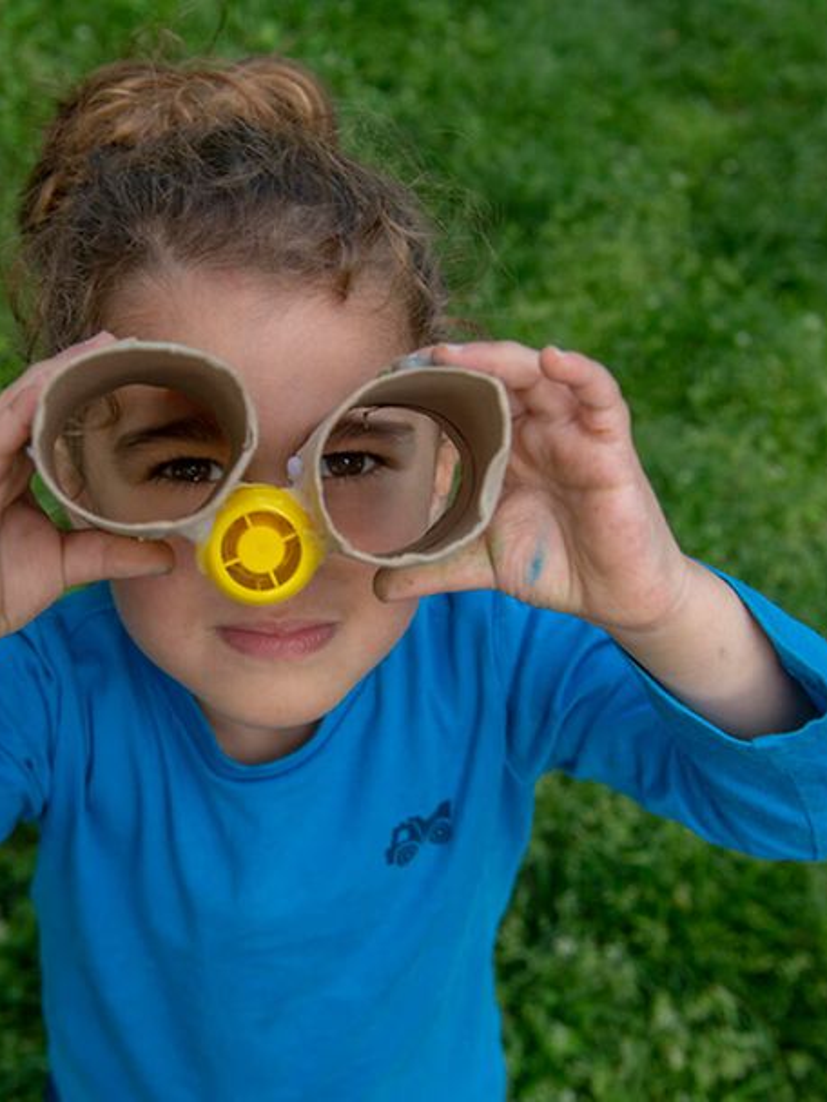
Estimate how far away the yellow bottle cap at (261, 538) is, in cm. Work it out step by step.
Opposite edges: (198, 552), (325, 552)
Actual size ~ 3.5 cm
Size in the image = 325 - 198 = 127 px
Focal length ~ 1270 px
Depth = focal length * actual size / size in the image = 1270 * 3.5 / 127 = 35.0 cm
